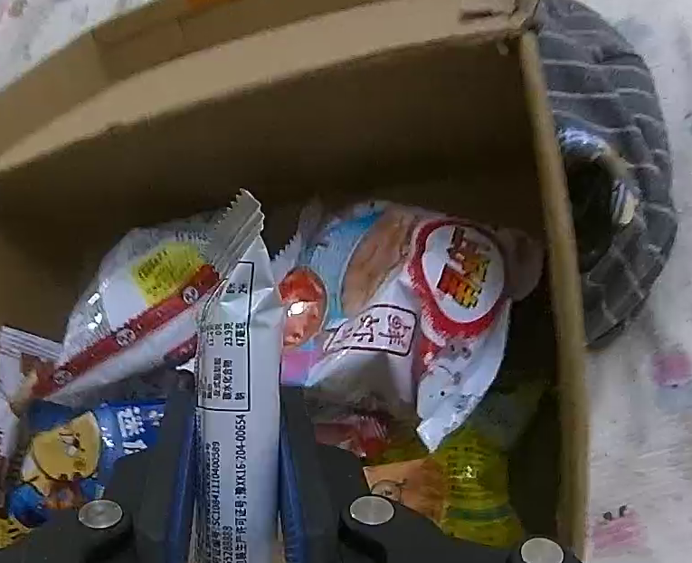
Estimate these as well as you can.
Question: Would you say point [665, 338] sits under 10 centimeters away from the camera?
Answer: No

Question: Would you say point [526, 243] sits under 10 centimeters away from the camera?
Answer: No

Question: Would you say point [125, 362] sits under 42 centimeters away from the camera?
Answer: Yes

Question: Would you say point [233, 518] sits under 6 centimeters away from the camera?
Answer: No

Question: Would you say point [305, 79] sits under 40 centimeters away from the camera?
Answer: Yes

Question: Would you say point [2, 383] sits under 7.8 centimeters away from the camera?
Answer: No

